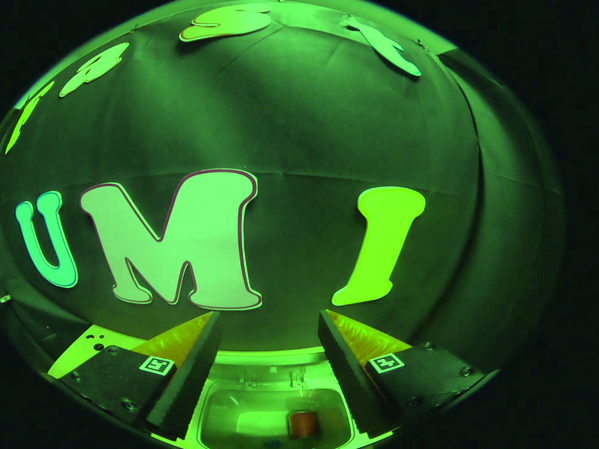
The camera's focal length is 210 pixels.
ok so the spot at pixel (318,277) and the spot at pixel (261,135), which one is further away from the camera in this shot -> spot at pixel (318,277)
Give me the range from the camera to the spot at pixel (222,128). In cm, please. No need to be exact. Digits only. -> 24
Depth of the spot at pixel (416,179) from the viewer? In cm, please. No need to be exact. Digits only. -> 33
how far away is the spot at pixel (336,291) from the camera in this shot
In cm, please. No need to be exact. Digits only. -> 38
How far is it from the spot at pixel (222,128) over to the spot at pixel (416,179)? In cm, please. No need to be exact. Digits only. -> 35
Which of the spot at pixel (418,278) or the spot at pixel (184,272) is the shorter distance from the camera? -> spot at pixel (184,272)
